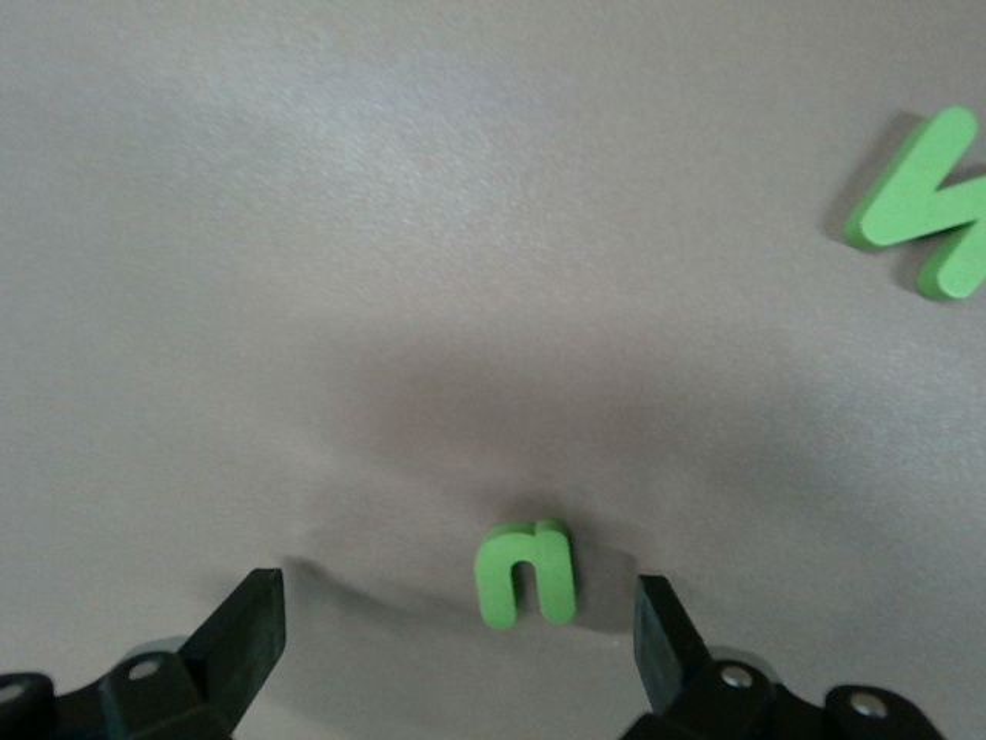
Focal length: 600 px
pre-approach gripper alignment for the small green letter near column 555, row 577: Right by 2.4 centimeters, up by 1.6 centimeters.
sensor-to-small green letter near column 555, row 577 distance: 14.3 centimeters.
